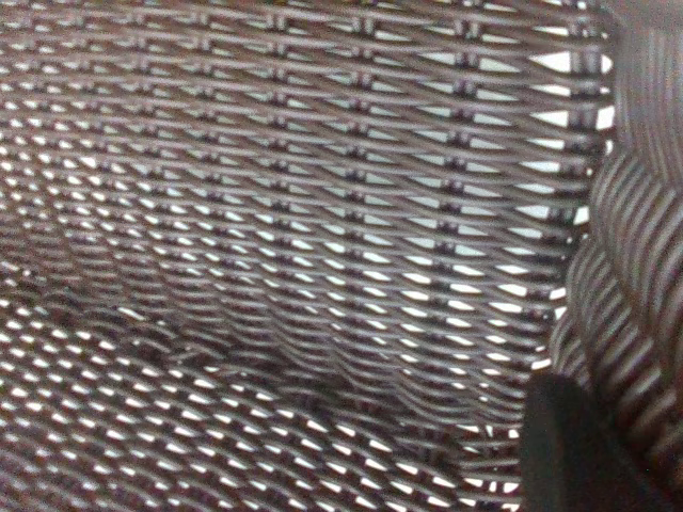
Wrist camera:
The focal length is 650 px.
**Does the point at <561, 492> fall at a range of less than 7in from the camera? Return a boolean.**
True

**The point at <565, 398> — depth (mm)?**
112mm.

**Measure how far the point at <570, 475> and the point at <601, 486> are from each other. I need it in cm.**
0.4cm.

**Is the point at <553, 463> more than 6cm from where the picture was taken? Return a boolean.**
True

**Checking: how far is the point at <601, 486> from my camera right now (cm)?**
8.8cm.

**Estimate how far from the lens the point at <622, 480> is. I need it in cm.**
8.9cm.

